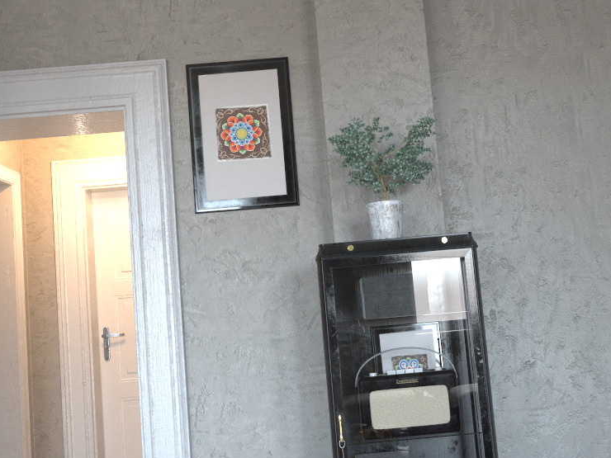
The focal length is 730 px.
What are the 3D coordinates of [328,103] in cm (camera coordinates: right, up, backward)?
(10, 53, -307)

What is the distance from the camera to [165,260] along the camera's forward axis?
3.20 meters

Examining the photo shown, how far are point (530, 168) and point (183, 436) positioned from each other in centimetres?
190

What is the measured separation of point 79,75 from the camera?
130 inches

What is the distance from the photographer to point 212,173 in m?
3.25

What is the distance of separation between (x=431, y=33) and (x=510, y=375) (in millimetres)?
1563

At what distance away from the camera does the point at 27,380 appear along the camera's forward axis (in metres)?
4.83

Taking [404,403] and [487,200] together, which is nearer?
[404,403]

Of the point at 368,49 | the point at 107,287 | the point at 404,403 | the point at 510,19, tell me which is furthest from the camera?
the point at 107,287

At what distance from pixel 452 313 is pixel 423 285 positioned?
14 cm

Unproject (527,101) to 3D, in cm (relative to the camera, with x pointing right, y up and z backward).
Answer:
(100, 57, -325)

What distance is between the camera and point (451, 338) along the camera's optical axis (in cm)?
254

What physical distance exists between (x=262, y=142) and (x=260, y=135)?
0.03m

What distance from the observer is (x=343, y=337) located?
2.55 metres

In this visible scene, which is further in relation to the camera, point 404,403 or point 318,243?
point 318,243

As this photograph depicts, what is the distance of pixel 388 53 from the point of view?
3087mm

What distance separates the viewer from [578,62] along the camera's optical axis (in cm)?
326

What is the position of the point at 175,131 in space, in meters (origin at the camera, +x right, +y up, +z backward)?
(-0.58, 0.43, -3.29)

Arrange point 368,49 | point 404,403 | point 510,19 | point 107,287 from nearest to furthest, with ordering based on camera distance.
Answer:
point 404,403
point 368,49
point 510,19
point 107,287

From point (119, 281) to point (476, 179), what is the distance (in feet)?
9.63

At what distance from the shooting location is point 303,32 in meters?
3.32

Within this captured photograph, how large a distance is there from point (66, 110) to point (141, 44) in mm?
442
